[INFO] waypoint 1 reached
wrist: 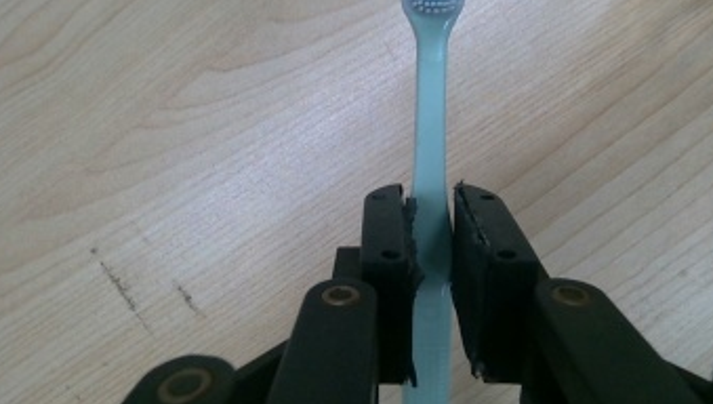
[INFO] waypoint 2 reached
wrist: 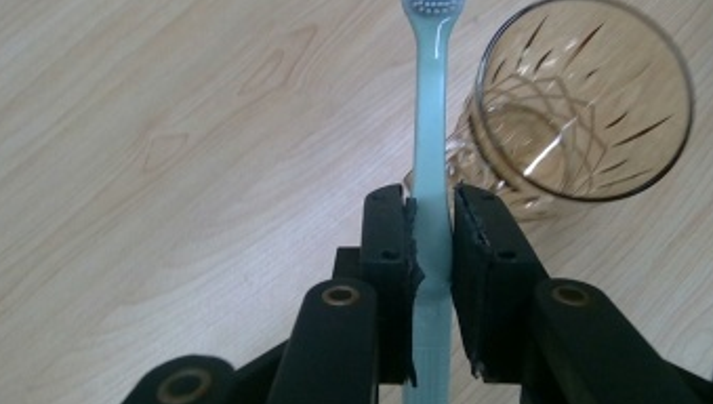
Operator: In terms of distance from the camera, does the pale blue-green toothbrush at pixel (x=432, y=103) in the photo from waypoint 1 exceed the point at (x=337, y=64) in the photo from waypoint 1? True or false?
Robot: false
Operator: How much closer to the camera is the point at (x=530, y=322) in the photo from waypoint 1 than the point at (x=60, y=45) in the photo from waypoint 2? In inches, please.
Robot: 8.2 in
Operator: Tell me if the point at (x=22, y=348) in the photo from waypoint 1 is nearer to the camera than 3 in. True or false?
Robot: false
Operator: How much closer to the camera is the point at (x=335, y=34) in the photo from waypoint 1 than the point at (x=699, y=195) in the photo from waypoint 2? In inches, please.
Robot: 3.0 in
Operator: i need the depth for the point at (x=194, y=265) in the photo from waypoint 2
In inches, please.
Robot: 10.1 in
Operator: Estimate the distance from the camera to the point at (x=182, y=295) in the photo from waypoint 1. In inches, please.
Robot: 7.3 in
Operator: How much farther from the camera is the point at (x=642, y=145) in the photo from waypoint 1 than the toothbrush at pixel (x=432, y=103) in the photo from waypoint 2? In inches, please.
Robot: 2.3 in
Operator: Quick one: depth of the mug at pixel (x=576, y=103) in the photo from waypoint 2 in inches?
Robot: 9.0 in
